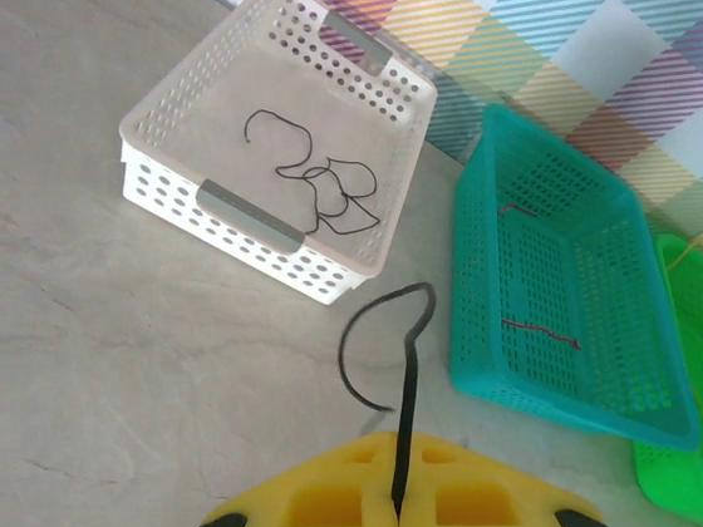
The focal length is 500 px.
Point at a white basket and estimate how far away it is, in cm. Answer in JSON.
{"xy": [358, 113], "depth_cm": 58.4}
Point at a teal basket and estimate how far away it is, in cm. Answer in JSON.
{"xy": [556, 255], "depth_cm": 66.6}
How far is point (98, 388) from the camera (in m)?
0.321
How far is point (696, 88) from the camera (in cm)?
54.5
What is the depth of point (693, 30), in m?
0.502
